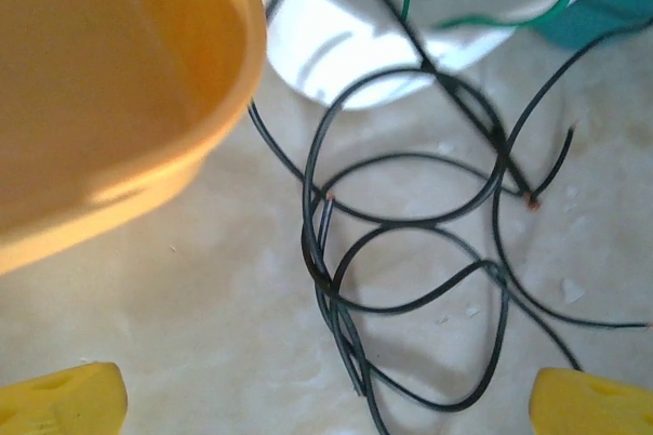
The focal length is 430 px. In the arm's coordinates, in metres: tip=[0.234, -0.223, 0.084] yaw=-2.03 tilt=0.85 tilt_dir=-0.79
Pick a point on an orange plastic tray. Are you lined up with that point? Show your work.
Orange plastic tray: pixel (120, 71)
Spot straight below the gripper: (260, 385)
Gap right in the picture ≈ -0.063 m
Gap up in the picture ≈ 0.114 m
Picture right, in the arm's axes = (cos(yaw), sin(yaw)) = (cos(-2.03), sin(-2.03)) = (-0.443, -0.896)
Picture up, in the arm's axes = (-sin(yaw), cos(yaw)) = (0.896, -0.443)
Move = gap right × picture right + gap up × picture up = -0.063 × (-0.443, -0.896) + 0.114 × (0.896, -0.443) = (0.130, 0.006) m
Goal = tip + move = (0.234, -0.223) + (0.130, 0.006) = (0.364, -0.217) m
Length of the move = √(0.130² + 0.006²) = 0.130 m
Lined up (within 0.02 m)? 0.130 ≥ 0.02, so no
